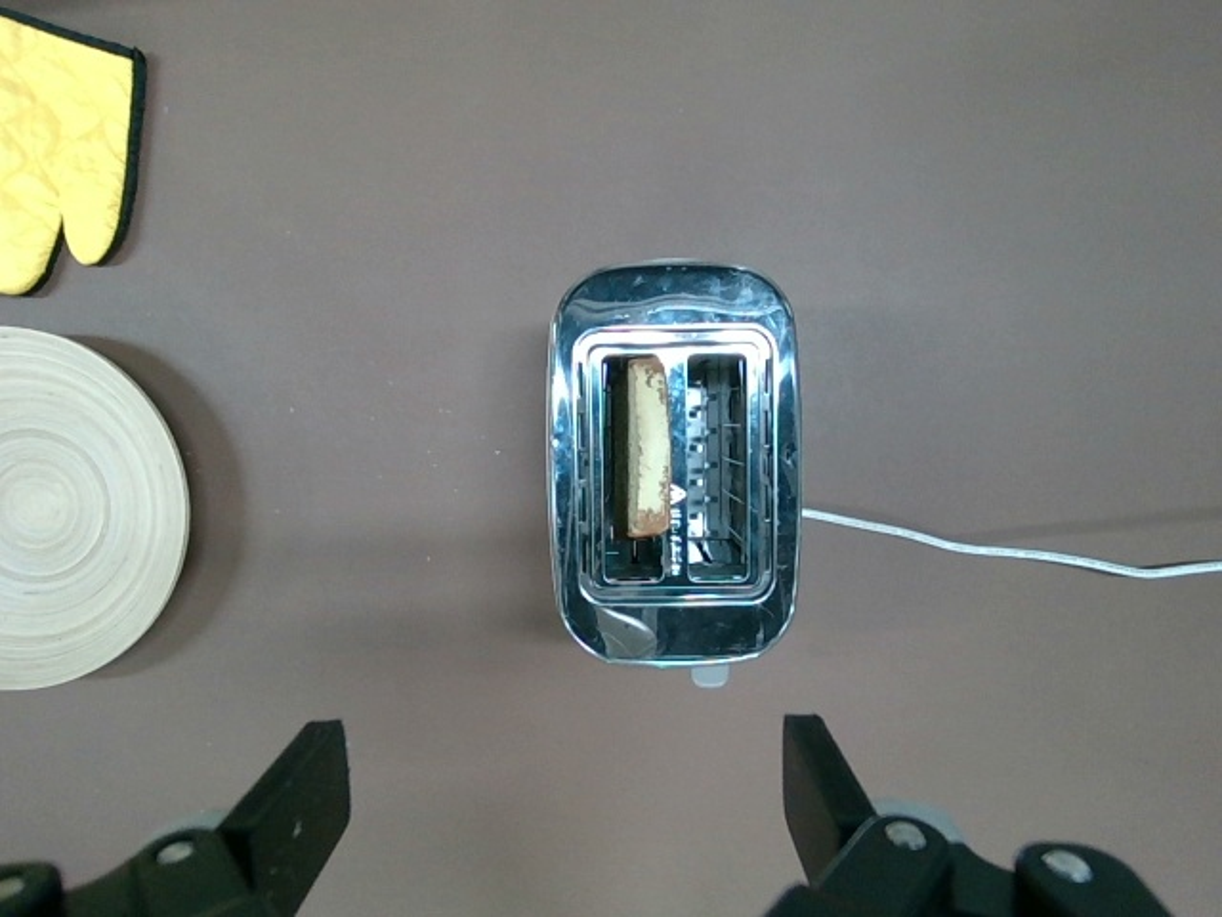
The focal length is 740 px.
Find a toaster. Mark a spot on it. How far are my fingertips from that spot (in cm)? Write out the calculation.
Where the fingertips would meet: at (566, 730), depth ≈ 16.4 cm
Toaster: at (671, 469), depth ≈ 43.2 cm
Ahead = object depth - fingertip depth = 43.2 - 16.4 = 26.8 cm
Right of the fingertips ≈ 4.3 cm
Down from the fingertips ≈ -5.5 cm
Distance = √(ahead² + right² + down²) = √(26.8² + 4.3² + (-5.5)²) = 27.7 cm
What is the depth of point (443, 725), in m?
0.645
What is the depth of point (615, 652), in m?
0.452
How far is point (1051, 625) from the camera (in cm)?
62.8
